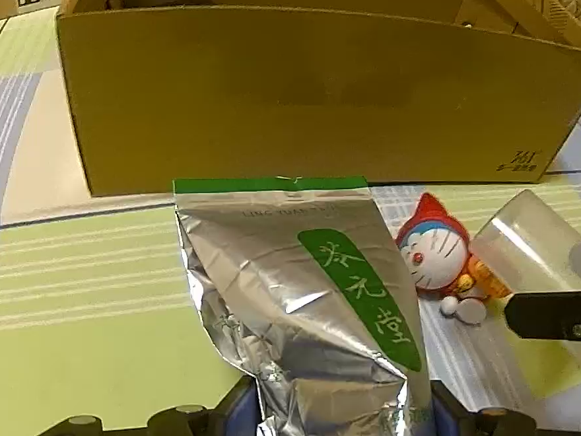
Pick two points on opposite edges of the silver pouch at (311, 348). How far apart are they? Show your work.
Actual size ~ 5.8 cm
Edges: (227, 362), (421, 332)
Apparent size = sqrt((421 - 227)**2 + (362 - 332)**2) = 196 px
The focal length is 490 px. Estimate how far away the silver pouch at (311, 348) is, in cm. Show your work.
Distance = focal length * actual size / apparent size = 490 * 5.8 / 196 = 14.5 cm
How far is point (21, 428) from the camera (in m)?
0.192
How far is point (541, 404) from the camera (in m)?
0.260
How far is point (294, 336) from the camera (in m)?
0.134
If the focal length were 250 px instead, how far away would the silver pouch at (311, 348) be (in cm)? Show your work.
Distance = focal length * actual size / apparent size = 250 * 5.8 / 196 = 7.4 cm
